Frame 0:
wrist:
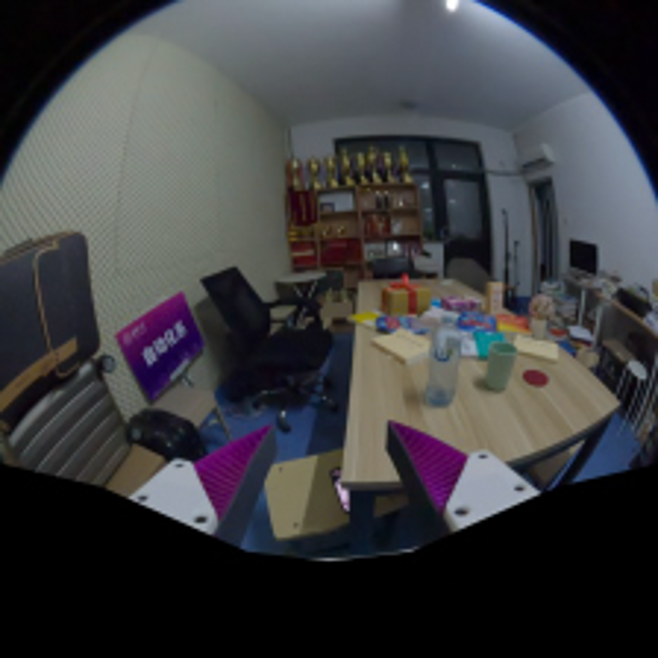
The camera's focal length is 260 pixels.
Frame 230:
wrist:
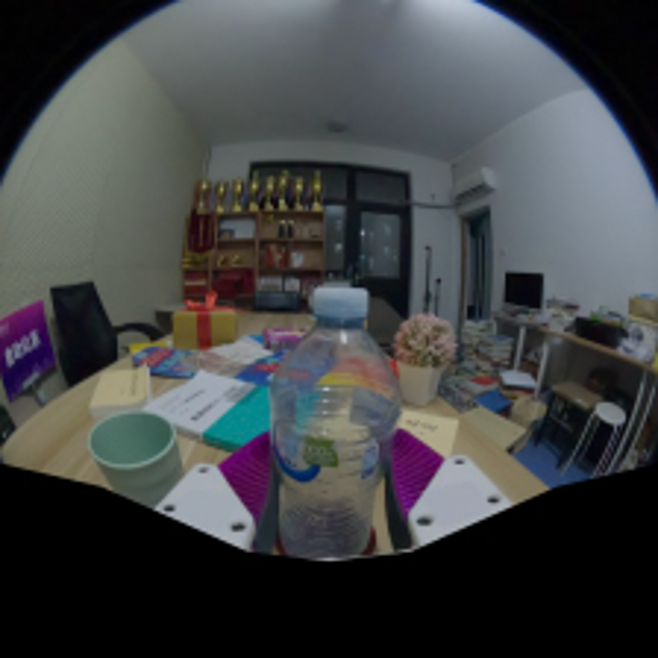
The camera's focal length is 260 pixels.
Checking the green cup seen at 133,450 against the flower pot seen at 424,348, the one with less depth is the green cup.
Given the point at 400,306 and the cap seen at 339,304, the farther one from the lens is the point at 400,306.
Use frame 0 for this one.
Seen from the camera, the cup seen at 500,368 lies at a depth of 1.7 ft.
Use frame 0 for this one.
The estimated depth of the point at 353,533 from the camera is 1.5 ft.
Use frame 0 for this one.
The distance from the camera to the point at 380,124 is 9.7 ft.
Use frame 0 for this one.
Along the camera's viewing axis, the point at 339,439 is 5.0 ft out.
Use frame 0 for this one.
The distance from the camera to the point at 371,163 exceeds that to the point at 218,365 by 3.7 ft.
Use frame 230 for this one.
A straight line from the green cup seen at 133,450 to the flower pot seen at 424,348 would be 1.5 ft long.
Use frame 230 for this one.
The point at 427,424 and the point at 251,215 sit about 11.0 ft from each other.
